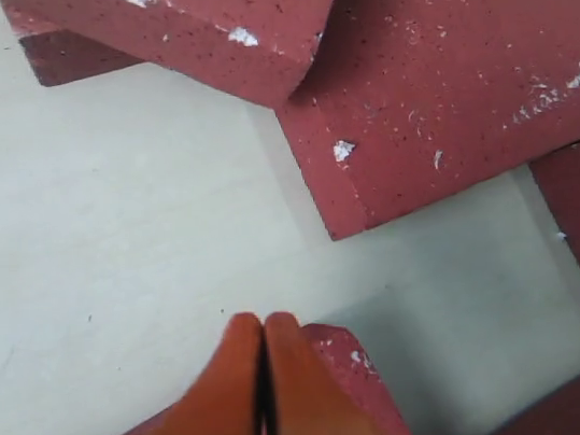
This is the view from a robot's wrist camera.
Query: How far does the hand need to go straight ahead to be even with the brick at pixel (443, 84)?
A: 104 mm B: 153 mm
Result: B
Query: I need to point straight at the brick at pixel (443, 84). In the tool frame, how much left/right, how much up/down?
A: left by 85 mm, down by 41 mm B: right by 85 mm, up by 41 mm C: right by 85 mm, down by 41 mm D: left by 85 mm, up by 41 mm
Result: B
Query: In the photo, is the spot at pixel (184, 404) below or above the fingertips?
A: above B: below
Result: B
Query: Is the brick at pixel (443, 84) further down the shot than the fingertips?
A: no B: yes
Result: A
